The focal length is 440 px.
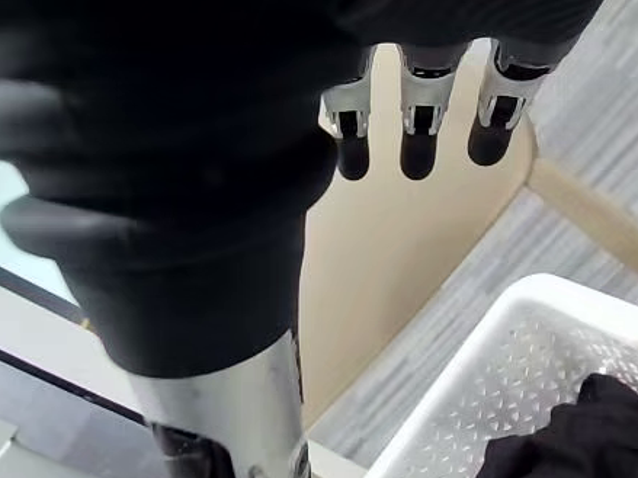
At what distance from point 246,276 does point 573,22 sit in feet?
0.198

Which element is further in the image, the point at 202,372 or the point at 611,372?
the point at 611,372

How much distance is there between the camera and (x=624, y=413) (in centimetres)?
23.5

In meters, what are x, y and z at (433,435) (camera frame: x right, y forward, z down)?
(0.079, 0.293, 0.136)

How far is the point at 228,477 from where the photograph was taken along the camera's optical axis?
3.83 inches

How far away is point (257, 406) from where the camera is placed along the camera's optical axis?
0.090m

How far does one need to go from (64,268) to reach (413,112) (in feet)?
0.360

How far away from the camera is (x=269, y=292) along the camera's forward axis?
2.64 inches

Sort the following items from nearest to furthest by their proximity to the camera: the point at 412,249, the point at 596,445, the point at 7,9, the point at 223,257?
the point at 7,9, the point at 223,257, the point at 596,445, the point at 412,249

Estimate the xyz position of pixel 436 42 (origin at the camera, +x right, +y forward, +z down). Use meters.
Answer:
(0.017, 0.062, -0.028)

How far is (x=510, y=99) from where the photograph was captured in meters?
0.127

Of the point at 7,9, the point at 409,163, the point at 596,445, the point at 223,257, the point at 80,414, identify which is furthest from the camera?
the point at 80,414

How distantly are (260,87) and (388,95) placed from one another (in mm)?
281

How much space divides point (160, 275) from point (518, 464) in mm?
281

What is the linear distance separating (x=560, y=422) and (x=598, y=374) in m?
0.042

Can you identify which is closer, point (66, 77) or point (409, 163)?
point (66, 77)

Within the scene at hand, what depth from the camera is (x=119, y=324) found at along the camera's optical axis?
65 mm

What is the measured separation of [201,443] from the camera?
0.300 feet

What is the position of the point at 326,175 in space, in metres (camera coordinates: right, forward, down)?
(0.001, 0.061, -0.009)

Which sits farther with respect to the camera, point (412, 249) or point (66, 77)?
point (412, 249)

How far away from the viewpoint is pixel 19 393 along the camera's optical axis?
1.767ft

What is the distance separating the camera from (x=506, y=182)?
290mm
